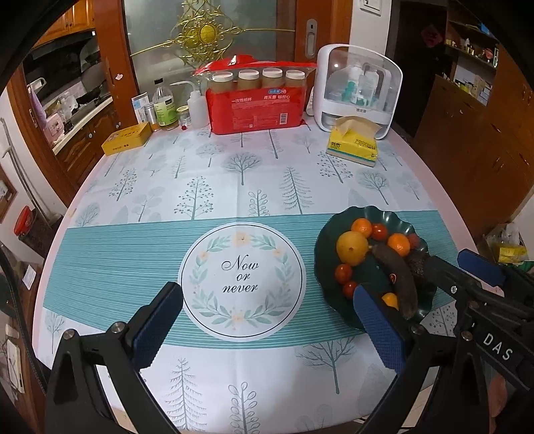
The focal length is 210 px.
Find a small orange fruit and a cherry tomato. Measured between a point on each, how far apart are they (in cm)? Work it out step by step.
Small orange fruit: pixel (397, 241), depth ~ 30.1 cm
Cherry tomato: pixel (343, 270), depth ~ 28.4 cm
Offset across the image ~ 11.8 cm
Depth offset = 30.1 - 28.4 = 1.7 cm
Total distance = sqrt(offset across the image**2 + depth offset**2) = sqrt(11.8**2 + 1.7**2) = 11.9 cm
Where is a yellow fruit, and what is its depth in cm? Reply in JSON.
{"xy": [351, 246], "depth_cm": 28.4}
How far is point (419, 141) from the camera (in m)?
1.627
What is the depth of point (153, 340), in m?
0.072
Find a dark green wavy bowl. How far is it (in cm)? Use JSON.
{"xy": [367, 273], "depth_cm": 30.0}
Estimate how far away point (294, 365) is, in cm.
22.9
